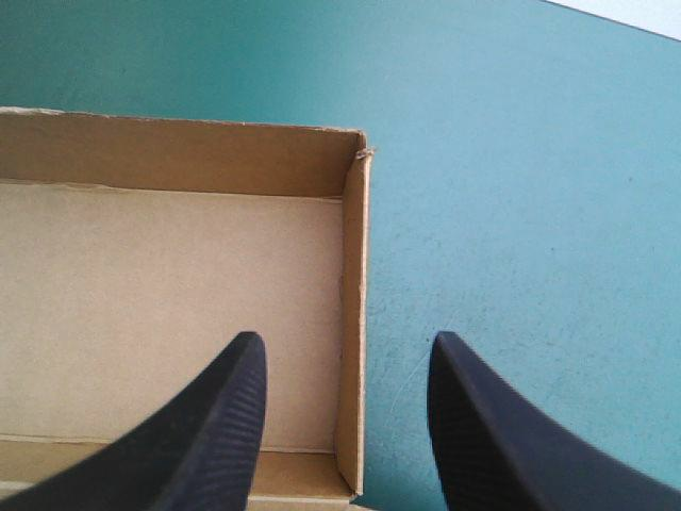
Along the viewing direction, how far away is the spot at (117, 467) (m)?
0.068 meters
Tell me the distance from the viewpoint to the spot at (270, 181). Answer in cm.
35.8 centimeters
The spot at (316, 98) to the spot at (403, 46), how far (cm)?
8.5 centimeters
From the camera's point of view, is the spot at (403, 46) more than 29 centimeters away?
yes
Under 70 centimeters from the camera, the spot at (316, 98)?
yes
